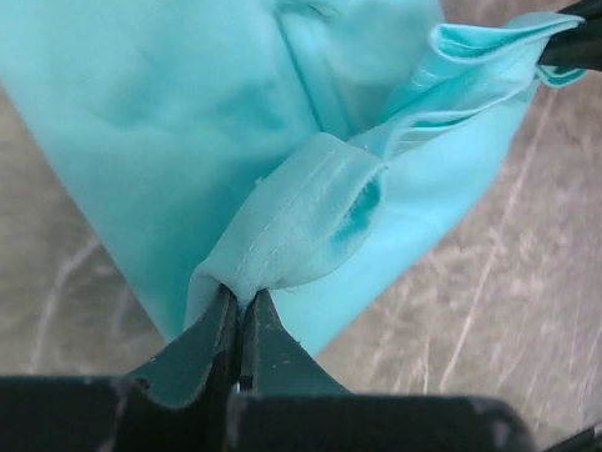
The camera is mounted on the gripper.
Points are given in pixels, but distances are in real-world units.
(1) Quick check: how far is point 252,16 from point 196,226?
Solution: 9.9 cm.
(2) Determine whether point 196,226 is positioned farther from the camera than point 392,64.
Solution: No.
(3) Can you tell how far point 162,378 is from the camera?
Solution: 7.6 cm.
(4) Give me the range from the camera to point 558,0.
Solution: 37.2 cm.
